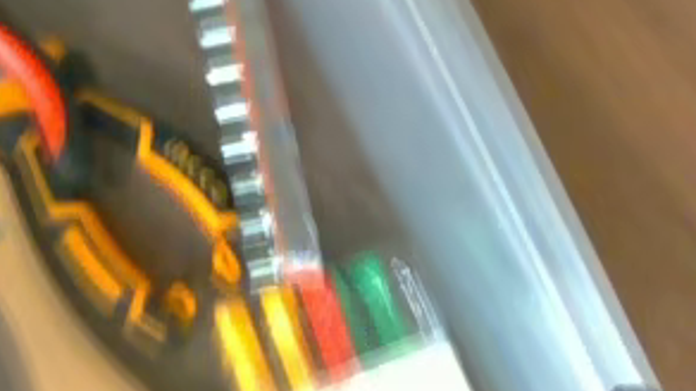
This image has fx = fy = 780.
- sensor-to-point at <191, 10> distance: 245 mm.
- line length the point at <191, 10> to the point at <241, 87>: 32 mm.
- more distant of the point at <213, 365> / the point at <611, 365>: The point at <611, 365>.
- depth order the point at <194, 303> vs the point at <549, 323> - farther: The point at <549, 323>.
